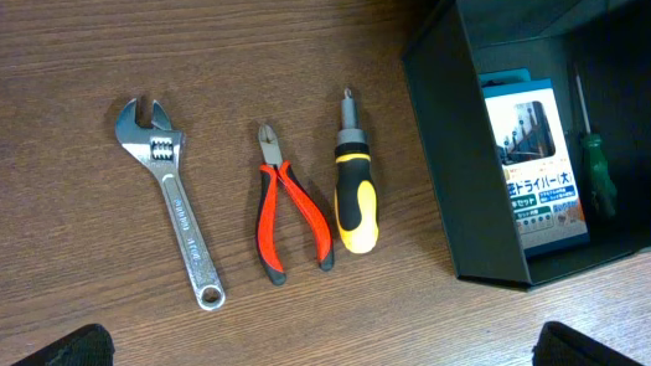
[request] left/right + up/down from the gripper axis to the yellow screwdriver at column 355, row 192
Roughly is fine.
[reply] 1 cm to the right / 4 cm down.
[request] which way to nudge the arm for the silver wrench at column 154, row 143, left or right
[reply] Left.
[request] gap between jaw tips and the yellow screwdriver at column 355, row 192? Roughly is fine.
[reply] About 18 cm.
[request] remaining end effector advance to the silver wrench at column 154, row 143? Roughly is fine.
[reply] About 18 cm.
